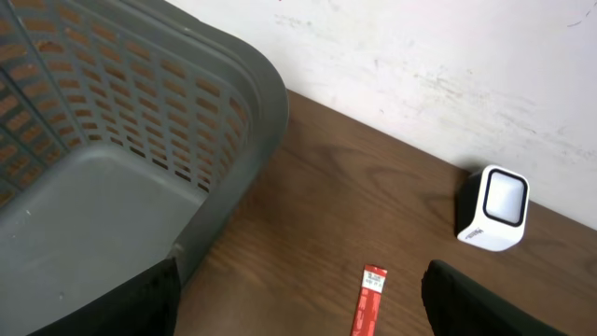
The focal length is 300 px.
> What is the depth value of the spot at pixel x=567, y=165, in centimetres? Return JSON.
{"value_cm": 51.4}
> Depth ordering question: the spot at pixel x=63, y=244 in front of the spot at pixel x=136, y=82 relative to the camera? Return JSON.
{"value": false}
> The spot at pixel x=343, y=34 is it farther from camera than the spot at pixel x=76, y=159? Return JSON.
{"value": true}
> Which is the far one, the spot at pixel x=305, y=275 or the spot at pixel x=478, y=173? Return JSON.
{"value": "spot at pixel x=478, y=173"}
